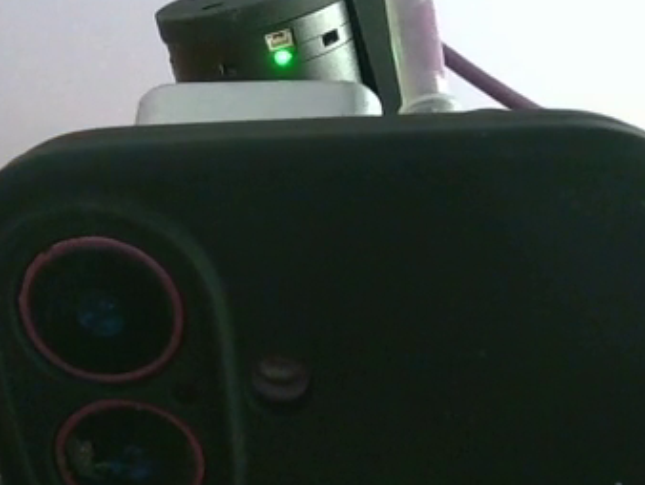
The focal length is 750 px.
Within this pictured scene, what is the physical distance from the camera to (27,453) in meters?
0.075

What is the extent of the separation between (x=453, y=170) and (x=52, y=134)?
22.67 inches

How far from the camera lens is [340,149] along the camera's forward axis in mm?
64

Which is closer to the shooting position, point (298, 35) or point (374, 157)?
point (374, 157)

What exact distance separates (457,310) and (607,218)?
1.5 cm

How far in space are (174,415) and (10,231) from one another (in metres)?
0.023

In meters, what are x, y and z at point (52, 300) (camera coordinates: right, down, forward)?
(-0.025, 0.005, 0.069)

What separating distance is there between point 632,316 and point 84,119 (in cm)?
57.3

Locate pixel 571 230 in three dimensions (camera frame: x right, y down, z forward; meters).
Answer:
(0.022, -0.001, 0.065)

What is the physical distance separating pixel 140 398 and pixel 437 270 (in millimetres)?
31

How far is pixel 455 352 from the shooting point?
6.9cm

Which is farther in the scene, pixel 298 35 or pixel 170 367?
pixel 298 35

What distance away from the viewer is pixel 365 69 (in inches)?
8.10

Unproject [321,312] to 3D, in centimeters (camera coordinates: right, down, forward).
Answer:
(0.0, 0.6, 6.8)

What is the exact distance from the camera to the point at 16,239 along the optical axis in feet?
0.218

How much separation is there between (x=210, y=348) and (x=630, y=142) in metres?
0.042

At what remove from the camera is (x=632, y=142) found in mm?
63

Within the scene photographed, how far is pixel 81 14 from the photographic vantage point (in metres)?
0.566

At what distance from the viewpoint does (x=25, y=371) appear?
0.071 meters

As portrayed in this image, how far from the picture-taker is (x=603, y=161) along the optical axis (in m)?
0.064

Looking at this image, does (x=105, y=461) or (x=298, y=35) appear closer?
(x=105, y=461)
